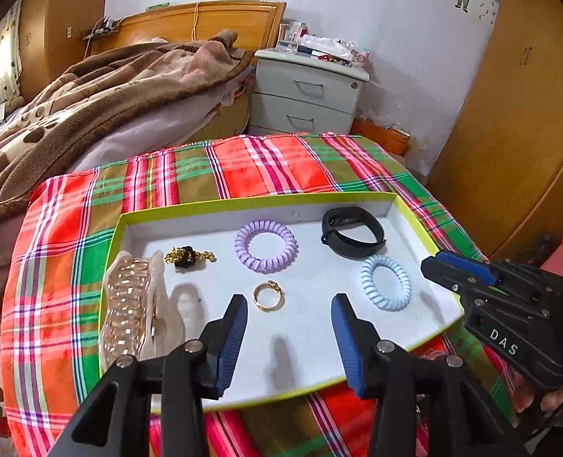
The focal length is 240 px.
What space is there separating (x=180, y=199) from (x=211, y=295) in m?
0.113

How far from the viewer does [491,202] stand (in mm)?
649

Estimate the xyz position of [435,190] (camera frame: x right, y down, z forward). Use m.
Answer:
(0.867, -0.222, 1.147)

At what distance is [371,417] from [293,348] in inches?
3.13

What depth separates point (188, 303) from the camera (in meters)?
0.161

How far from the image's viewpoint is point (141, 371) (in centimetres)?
6.4

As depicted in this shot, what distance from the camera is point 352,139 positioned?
1.300 ft

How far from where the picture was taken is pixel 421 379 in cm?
5.8

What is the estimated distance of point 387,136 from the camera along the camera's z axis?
1001mm

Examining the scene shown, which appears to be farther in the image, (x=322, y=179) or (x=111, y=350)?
(x=322, y=179)

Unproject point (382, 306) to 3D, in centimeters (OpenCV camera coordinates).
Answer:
(8.4, 6.4, 17.9)

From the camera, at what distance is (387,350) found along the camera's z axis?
0.231 feet

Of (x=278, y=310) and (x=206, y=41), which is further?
(x=206, y=41)

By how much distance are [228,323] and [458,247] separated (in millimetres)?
301

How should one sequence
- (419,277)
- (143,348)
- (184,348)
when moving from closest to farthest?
(184,348) < (143,348) < (419,277)

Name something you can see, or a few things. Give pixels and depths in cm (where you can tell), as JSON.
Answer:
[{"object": "purple coil band", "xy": [265, 246]}, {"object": "tray", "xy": [253, 203], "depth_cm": 20.6}, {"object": "gold ring", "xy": [268, 297]}]

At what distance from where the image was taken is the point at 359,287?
0.193 m

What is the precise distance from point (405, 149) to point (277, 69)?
0.756 metres
